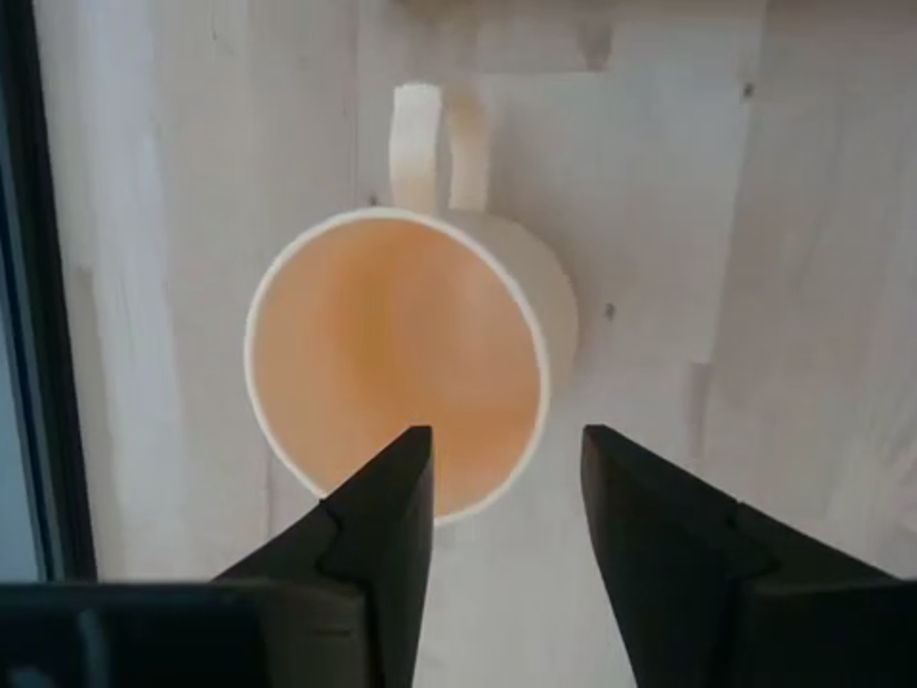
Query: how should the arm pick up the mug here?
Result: Pinch it gently by the handle or the rim wall and keep it steady so it doesn't tip or chip.
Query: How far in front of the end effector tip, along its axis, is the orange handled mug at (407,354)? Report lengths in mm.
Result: 146
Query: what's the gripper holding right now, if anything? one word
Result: Nothing
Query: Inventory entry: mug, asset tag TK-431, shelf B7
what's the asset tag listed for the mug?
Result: The mug's asset tag is TK-431.
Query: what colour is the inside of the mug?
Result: Light orange
